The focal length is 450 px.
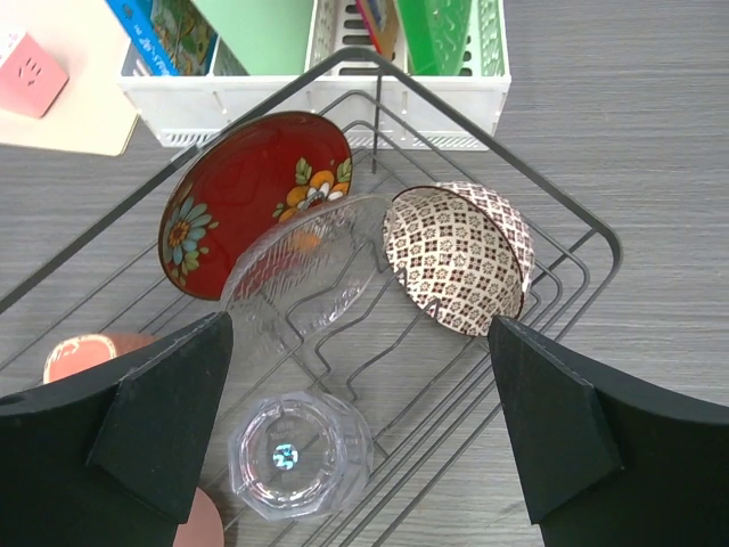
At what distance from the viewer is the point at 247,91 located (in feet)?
1.213

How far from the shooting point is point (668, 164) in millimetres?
408

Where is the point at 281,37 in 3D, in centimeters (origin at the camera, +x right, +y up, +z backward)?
(-7.3, 20.5, -38.5)

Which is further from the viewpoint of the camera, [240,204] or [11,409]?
[240,204]

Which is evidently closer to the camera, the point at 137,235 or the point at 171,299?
the point at 171,299

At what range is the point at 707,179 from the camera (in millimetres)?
401

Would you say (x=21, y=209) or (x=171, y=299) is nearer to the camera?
(x=171, y=299)

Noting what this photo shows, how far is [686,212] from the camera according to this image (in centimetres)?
39.0

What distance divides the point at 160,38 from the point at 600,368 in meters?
0.373

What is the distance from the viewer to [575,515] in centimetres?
8.9

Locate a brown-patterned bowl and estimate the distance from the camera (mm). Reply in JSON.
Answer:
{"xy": [456, 256], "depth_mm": 351}

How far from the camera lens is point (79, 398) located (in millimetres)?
76

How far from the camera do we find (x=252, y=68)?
0.362 metres

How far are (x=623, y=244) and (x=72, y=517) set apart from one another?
0.416 metres

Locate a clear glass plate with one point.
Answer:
[302,268]

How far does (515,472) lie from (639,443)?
0.948ft

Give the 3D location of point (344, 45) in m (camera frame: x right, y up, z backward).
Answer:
(-0.023, 0.243, -0.472)

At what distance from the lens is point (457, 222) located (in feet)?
1.116

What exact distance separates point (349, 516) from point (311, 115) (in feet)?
0.905
